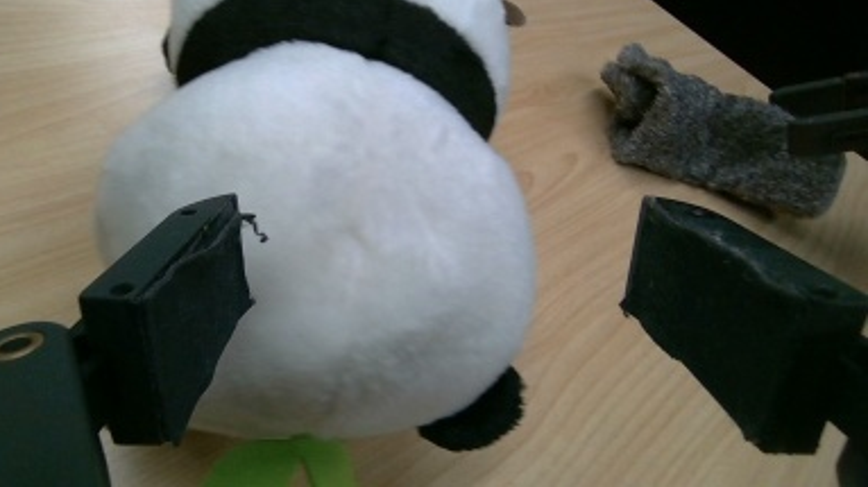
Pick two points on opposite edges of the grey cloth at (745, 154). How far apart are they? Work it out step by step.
Real size ≈ 15.9 cm
Opposite edges: (615, 97), (835, 194)
Size in the image = √((835 − 615)² + (194 − 97)²) = 240 px
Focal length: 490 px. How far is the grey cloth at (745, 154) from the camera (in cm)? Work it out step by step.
Distance from the camera = focal length × real size ÷ size in the image = 490 × 15.9 ÷ 240 = 32.5 cm
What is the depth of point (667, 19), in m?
0.545
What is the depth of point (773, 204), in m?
0.345
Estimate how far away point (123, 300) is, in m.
0.061
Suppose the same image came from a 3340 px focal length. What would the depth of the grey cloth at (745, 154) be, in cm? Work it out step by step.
Distance from the camera = focal length × real size ÷ size in the image = 3340 × 15.9 ÷ 240 = 221.3 cm
